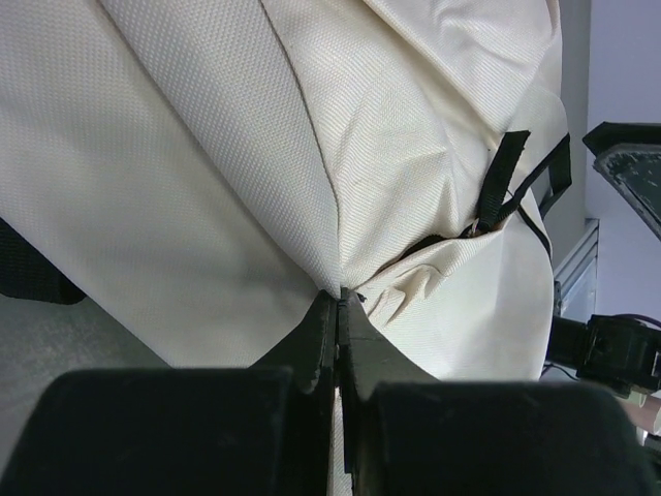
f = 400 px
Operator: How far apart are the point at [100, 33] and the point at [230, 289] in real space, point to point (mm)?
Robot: 86 millimetres.
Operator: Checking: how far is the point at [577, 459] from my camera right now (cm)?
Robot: 3.0 centimetres.
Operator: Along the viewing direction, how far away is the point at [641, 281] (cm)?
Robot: 72.4 centimetres.
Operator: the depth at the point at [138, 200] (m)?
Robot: 0.127 metres.
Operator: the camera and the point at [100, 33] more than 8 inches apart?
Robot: No.
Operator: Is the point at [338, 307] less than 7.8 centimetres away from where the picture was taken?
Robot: No.
